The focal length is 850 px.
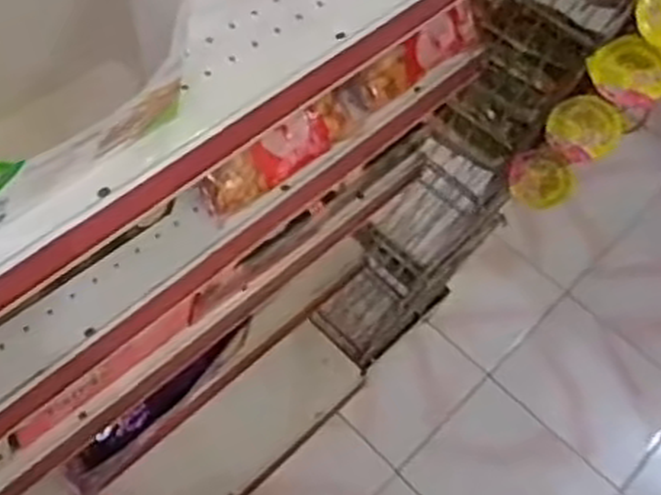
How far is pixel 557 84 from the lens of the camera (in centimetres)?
107.5

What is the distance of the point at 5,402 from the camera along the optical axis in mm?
660

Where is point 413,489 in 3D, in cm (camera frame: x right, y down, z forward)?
(13.3, 43.0, 164.2)

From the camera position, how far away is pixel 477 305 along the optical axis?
6.139 feet

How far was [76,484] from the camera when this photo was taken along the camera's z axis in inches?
40.39

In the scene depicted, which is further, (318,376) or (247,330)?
(318,376)

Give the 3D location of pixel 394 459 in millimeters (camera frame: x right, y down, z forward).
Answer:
(103, 383, 1658)

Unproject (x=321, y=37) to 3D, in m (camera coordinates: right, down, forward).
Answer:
(-0.008, -0.163, 0.662)

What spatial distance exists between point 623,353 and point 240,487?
914 millimetres

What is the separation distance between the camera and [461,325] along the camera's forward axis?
1.842 meters

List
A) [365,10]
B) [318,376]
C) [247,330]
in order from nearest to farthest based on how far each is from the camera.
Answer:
[365,10], [247,330], [318,376]

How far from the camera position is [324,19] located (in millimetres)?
668

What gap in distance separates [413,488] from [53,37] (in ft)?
4.193

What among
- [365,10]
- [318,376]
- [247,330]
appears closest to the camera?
[365,10]

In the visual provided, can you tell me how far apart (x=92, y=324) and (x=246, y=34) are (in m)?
0.273

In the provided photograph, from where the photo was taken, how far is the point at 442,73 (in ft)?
3.091

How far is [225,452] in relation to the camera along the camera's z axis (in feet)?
4.584

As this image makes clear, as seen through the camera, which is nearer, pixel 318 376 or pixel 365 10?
pixel 365 10

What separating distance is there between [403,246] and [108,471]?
0.862m

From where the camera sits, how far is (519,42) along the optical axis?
1067mm

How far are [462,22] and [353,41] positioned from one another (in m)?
0.288

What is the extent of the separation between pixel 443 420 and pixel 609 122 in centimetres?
85.9

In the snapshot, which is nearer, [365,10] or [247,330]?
[365,10]
